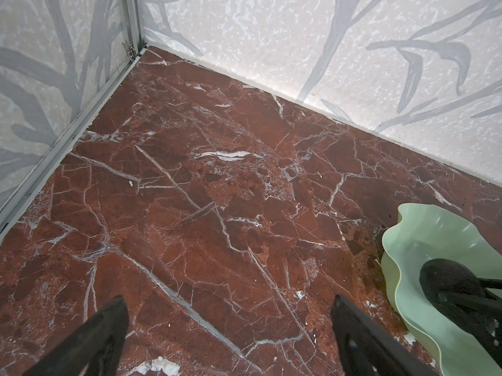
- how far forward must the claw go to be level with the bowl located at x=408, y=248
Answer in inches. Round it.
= 8
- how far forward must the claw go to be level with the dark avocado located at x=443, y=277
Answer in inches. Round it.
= 5
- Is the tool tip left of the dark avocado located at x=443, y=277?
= yes
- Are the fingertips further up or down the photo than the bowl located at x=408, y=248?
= down
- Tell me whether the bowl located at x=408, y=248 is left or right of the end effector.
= right
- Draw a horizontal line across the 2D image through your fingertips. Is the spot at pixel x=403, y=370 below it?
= yes
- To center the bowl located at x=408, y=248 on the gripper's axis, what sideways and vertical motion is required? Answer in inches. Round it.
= 12 to the right; 6 down
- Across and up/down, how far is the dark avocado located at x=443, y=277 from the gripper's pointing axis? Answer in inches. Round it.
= 11 to the right; 5 down
